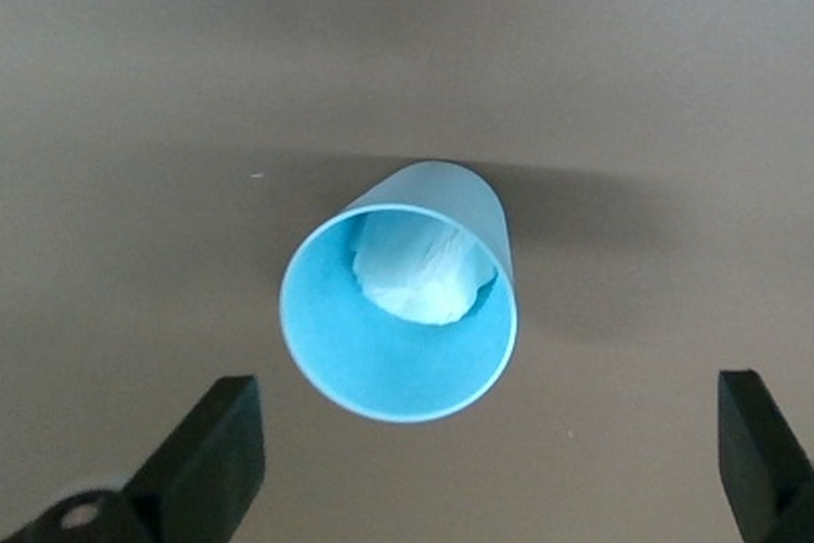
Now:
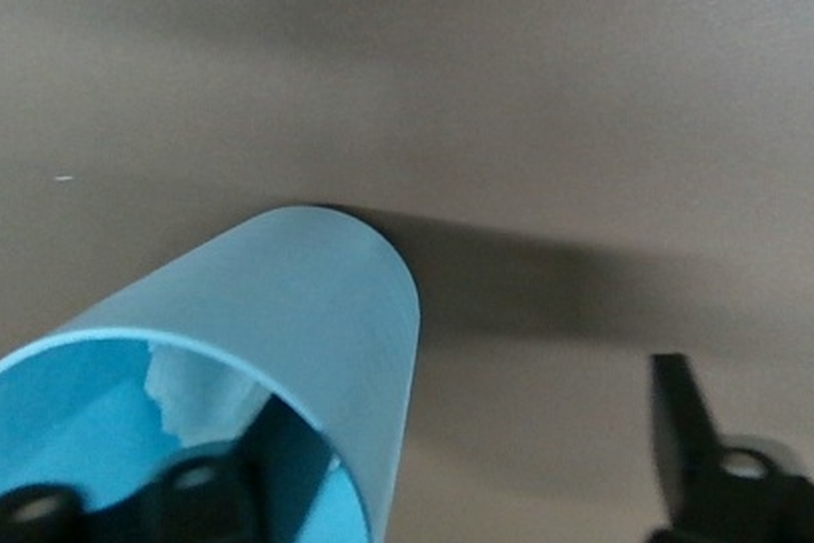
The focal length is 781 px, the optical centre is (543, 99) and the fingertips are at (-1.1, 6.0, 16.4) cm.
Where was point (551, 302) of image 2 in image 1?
[592, 216]
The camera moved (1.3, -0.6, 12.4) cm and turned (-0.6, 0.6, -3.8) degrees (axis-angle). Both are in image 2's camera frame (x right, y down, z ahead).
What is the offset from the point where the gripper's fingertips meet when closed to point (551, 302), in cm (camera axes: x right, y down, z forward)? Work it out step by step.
Match in image 1: (592, 216)
Lens distortion: small
With the camera's turn undone = (592, 216) rotated by (0.6, -0.6, 3.8) degrees = (576, 210)
Parallax in y = 210 − 302 = -92 px
Pixels from centre = 210 − 99 = 111 px
Depth = (focal length × move down − pixels from centre × move ahead) ÷ parallax = (781 × (-0.6) − 111 × 12.4) ÷ (-92) = (-468.6 − 1376.4) ÷ (-92) = -1845 ÷ (-92) = 20.1 cm
Right of the camera = (x − centre x) × depth ÷ focal length = (551 − 543) × 20.1 ÷ 781 = 0.2 cm
Down from the camera = (y − centre y) × depth ÷ focal length = (302 − 99) × 20.1 ÷ 781 = 5.2 cm
Offset = (right, down, depth) − fingertips = (0.2, 5.2, 20.1) − (-1.1, 6.0, 16.4) = (1.3, -0.8, 3.7) cm
Between the fingers? no
